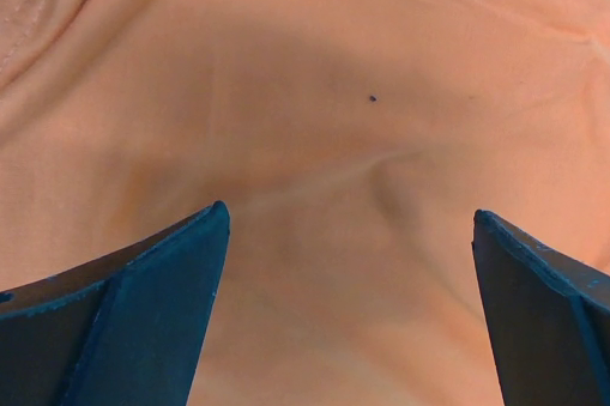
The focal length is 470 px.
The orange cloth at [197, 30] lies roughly eight centimetres from the fingertips.
